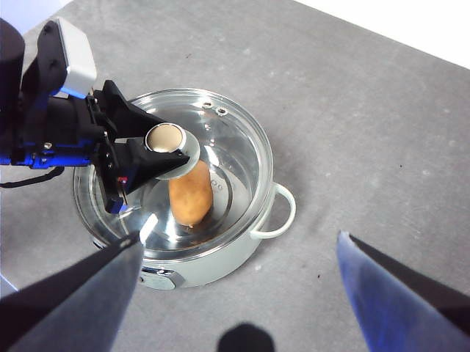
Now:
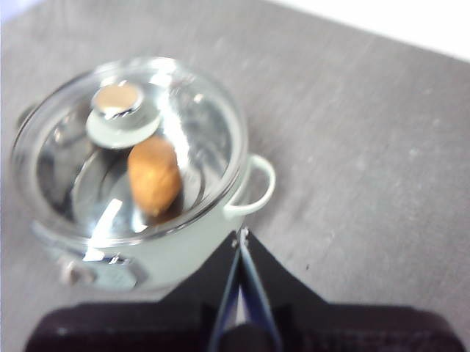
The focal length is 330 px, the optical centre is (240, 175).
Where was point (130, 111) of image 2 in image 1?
[176, 151]
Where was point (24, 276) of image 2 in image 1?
hidden
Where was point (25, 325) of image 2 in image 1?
hidden
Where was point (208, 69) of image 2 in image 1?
[236, 77]
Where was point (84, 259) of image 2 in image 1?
hidden
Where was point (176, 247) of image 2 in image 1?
[210, 263]
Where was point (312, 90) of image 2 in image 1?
[335, 104]
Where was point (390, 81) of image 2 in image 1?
[411, 97]
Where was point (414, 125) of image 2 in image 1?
[430, 144]
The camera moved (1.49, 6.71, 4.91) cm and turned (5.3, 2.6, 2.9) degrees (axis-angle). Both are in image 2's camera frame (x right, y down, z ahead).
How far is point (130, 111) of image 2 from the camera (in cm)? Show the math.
Same point in image 1: (176, 151)
Lens distortion: small
Without the rotation = (176, 151) rotated by (-5.3, -2.6, -2.9) degrees = (160, 185)
Disparity in y = 185 - 111 = 74 px
Pixels from centre = 185 - 175 = 10 px
Depth = (focal length * move down - pixels from centre * move ahead) / disparity = (330 * 6.71 - 10 * 4.91) / 74 = (2214.3 - 49.1) / 74 = 2165.2 / 74 = 29.3 cm
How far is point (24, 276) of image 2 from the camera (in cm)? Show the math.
Same point in image 1: hidden, so can't triangulate
Estimated depth ~ 40.4 cm
